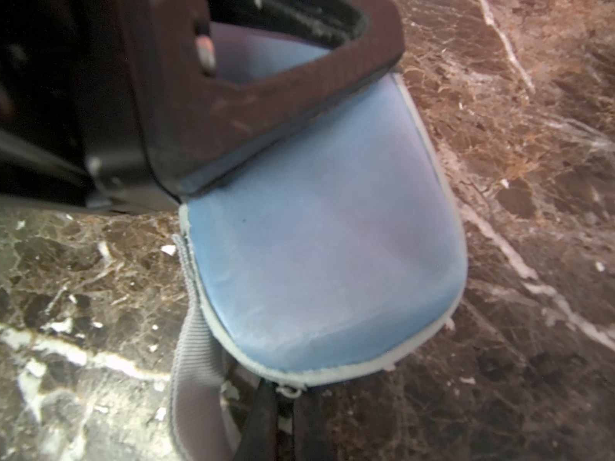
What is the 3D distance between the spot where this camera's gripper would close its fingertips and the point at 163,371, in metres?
0.05

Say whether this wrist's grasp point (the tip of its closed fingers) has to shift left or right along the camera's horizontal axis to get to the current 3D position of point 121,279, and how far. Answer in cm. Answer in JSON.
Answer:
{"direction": "left", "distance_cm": 7.0}

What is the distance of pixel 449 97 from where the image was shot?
13.8cm

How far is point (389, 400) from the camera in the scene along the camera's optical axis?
0.10 meters

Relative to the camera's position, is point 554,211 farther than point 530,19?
No

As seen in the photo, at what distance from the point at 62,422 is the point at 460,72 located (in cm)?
23.0

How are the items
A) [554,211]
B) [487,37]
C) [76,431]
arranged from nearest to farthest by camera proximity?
[76,431], [554,211], [487,37]

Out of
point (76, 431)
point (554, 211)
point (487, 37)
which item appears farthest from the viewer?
point (487, 37)

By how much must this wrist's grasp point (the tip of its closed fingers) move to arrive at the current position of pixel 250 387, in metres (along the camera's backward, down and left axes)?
(-0.003, 0.003, 0.012)

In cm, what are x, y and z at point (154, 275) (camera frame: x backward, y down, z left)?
(-10.4, 1.8, 6.6)

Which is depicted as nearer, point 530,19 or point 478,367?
point 478,367

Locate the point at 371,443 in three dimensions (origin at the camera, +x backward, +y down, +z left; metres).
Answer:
(-0.095, 0.072, -0.023)

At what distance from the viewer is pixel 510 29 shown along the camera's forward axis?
152 mm

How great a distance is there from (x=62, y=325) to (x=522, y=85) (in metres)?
0.24

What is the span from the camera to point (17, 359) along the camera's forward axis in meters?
0.09

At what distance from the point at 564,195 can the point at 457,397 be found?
0.10 meters

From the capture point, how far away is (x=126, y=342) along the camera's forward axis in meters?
0.10

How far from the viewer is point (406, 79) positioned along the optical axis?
0.14m

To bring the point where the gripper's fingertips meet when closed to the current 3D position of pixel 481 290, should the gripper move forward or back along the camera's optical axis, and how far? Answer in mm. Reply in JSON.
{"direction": "forward", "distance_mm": 20}

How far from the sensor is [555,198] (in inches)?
5.02

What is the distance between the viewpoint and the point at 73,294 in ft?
0.33

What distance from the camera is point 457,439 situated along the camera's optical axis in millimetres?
99

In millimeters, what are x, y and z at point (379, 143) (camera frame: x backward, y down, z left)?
(-81, -24, -21)

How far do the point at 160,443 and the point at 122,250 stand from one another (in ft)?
0.24

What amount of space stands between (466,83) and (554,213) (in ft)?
0.23

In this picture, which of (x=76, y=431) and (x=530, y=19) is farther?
(x=530, y=19)

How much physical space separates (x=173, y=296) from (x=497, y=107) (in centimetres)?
17.3
